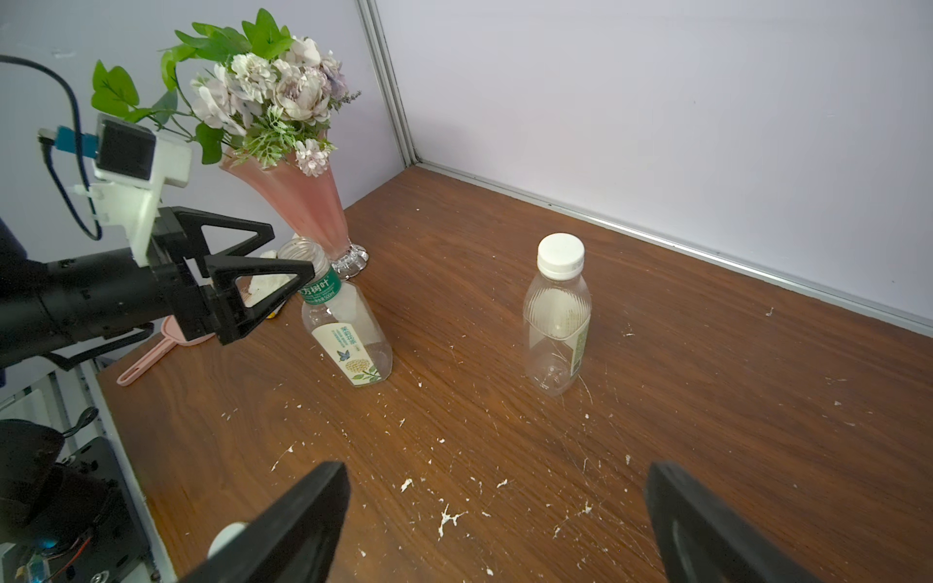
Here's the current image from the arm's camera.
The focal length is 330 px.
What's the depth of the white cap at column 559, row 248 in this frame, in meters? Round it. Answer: 0.29 m
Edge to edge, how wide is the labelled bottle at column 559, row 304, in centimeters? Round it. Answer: 7 cm
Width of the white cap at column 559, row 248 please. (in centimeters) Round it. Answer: 4 cm
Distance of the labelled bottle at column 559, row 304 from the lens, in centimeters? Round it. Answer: 31 cm
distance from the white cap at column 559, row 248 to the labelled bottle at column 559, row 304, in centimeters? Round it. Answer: 5 cm
